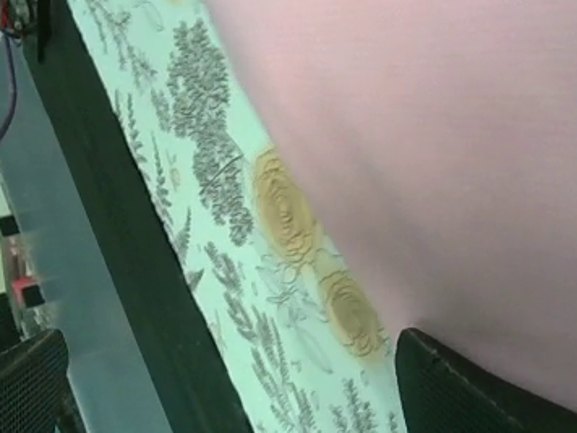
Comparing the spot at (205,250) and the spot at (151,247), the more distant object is the spot at (151,247).
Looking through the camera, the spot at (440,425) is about 11.7 centimeters away.
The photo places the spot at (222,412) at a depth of 30.7 centimeters.
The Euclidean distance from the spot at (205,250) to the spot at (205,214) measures 1.8 centimeters.
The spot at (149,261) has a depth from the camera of 34.9 centimeters.
